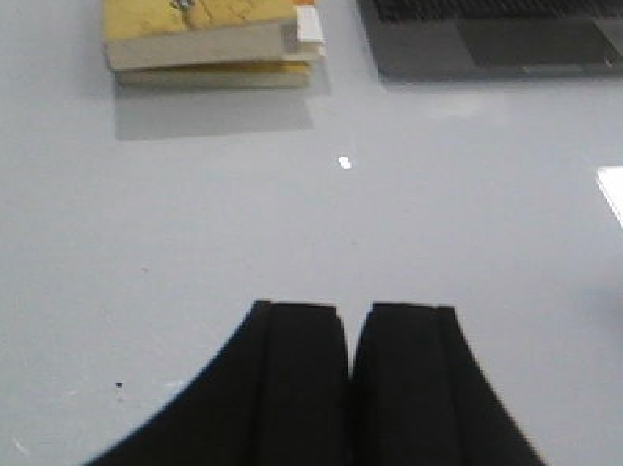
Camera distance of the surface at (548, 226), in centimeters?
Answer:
About 50.7 centimeters
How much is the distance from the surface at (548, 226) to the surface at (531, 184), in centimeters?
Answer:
About 4.7 centimeters
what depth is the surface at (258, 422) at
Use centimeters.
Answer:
About 8.8 centimeters
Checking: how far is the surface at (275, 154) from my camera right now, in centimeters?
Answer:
About 56.6 centimeters
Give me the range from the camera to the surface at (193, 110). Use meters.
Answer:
About 0.607 meters
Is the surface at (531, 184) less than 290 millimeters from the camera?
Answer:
No
